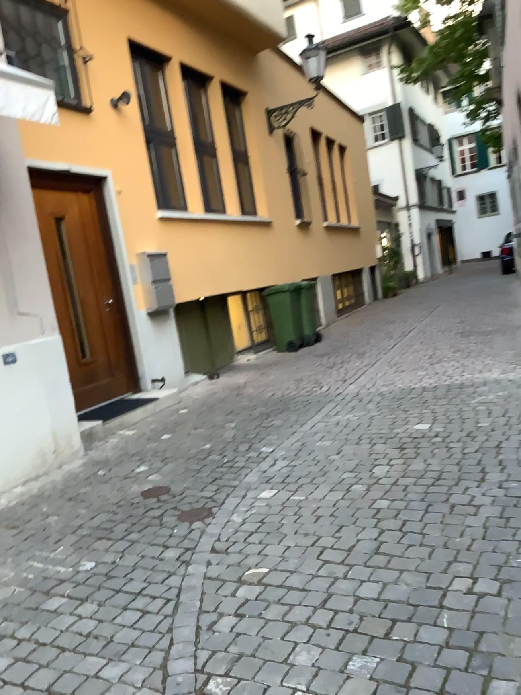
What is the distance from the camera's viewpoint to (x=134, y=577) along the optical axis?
118 inches

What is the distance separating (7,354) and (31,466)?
32.7 inches

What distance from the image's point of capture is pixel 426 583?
2.53 meters

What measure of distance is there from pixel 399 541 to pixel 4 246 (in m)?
3.44

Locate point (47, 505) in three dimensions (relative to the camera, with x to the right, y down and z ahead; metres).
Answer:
(-1.35, 1.00, 4.08)

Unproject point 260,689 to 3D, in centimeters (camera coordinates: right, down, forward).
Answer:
(0, 111, 210)

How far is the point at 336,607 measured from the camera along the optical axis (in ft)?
8.11

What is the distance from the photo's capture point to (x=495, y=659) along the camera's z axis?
2.04 m

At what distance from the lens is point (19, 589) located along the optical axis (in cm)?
302

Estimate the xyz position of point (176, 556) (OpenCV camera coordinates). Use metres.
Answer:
(-0.41, 1.02, 3.16)

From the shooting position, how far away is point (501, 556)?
2628 mm

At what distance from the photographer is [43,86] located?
4124mm

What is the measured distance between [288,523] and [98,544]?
1009mm

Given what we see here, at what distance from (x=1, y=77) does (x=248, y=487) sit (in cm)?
290

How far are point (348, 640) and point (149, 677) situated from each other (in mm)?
706

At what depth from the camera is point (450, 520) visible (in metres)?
3.03

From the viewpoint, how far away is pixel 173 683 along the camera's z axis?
7.25ft
